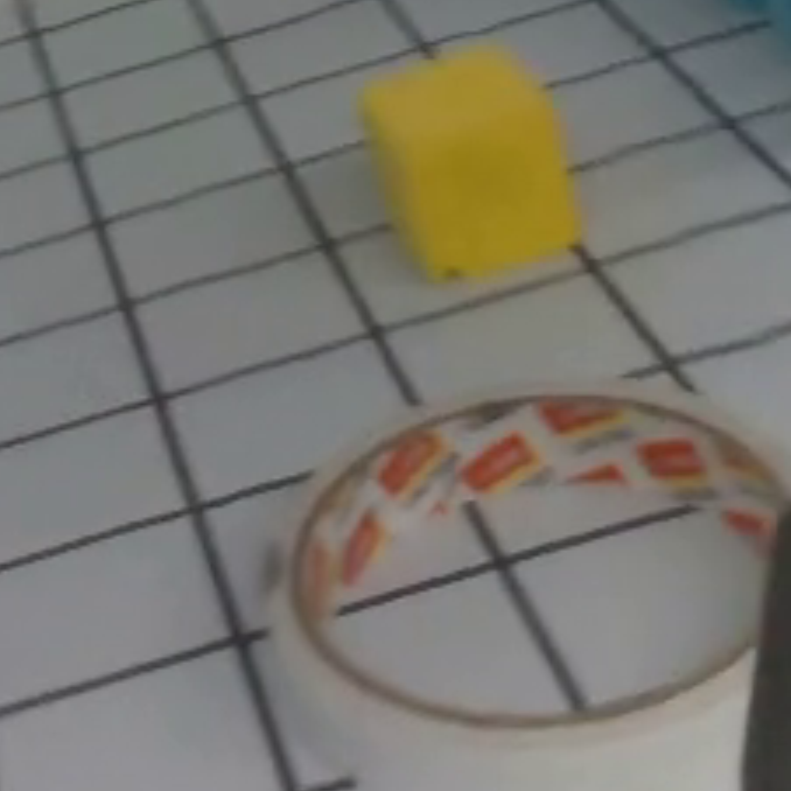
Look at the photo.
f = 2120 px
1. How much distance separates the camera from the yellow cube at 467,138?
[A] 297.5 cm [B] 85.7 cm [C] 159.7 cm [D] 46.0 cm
D
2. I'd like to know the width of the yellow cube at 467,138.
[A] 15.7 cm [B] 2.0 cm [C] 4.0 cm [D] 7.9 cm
C
